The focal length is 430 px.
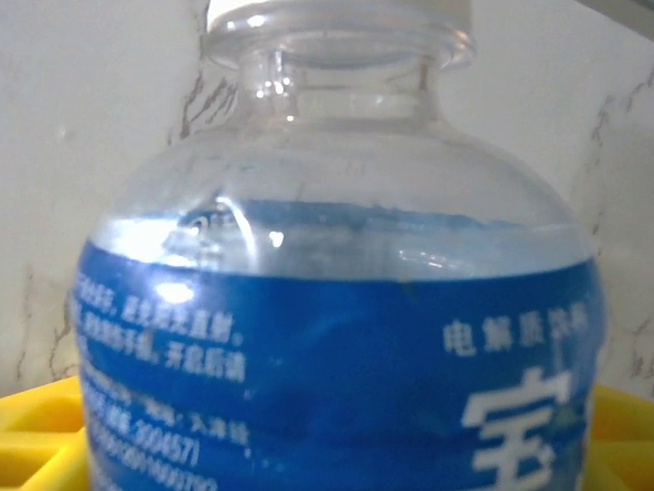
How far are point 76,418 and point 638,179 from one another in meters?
0.127

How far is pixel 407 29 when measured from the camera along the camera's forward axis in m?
0.081

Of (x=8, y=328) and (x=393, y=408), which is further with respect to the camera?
(x=8, y=328)

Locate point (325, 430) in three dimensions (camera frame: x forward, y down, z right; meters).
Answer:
(0.044, 0.019, 0.000)

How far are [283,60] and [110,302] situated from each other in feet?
0.175

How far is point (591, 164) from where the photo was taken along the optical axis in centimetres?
9.7

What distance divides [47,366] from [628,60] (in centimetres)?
14.0

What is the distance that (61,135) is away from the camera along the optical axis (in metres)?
0.079

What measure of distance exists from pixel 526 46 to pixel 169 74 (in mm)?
72

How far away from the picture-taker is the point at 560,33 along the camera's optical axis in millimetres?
90

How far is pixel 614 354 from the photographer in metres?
0.110

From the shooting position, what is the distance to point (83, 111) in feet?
0.259

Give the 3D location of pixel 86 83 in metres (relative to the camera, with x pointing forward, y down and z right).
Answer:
(0.078, -0.030, -0.044)

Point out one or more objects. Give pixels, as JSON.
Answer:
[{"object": "clear plastic bottle", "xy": [335, 341]}]

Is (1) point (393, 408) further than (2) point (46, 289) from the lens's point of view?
No

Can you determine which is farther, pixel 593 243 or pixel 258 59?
pixel 593 243

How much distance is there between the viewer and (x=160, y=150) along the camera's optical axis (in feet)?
0.269

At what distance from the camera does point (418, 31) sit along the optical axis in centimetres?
8.1
